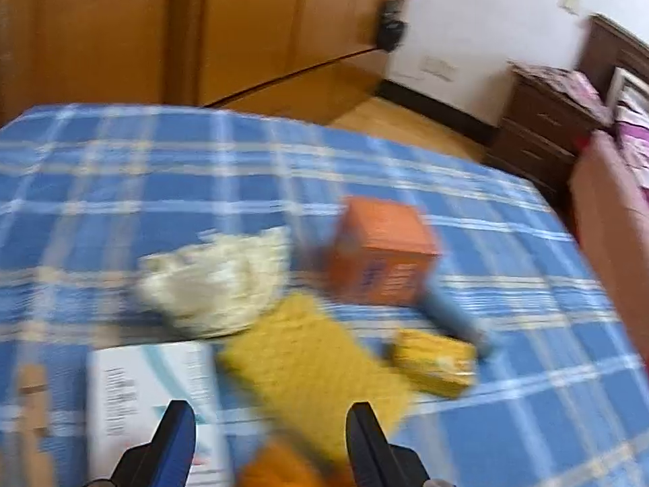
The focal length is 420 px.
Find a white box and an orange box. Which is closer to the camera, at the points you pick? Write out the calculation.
White box: pixel (132, 381), depth ≈ 15.5 cm
Orange box: pixel (383, 253), depth ≈ 20.3 cm
Compare the depths: 15.5 < 20.3
Closer: white box
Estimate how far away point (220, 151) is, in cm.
31.7
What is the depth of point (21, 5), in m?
0.435
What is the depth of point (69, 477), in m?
0.143
